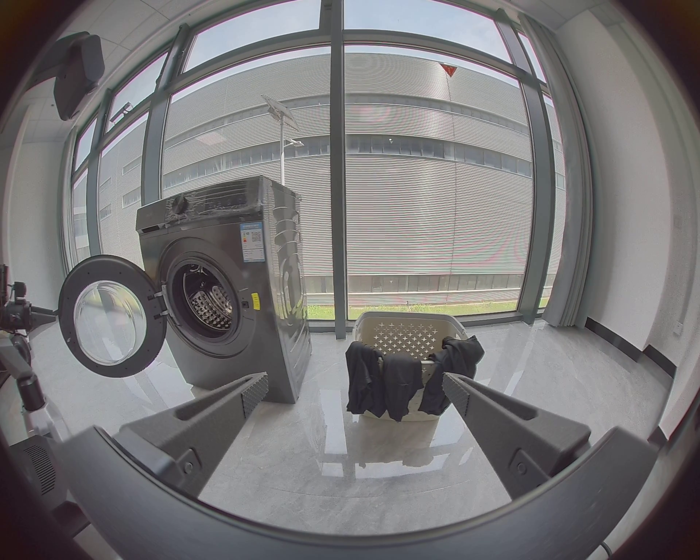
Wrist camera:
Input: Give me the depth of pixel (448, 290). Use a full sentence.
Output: From the lens, pixel (448, 290) is about 1236 millimeters away.
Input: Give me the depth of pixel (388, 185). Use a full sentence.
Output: In camera coordinates, pixel (388, 185) has a depth of 1038 millimeters.
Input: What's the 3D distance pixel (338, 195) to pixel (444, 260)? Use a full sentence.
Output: The segment joining pixel (338, 195) and pixel (444, 260) has a length of 784 millimeters.
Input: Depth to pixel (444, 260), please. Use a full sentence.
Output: In this image, the depth of pixel (444, 260) is roughly 1171 millimeters.
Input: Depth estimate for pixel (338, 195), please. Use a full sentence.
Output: The camera sees pixel (338, 195) at a depth of 922 millimeters.
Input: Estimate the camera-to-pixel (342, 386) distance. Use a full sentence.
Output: In this image, the depth of pixel (342, 386) is roughly 795 millimeters.
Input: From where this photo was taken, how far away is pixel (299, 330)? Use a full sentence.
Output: The z-distance from the camera to pixel (299, 330) is 795 millimeters.
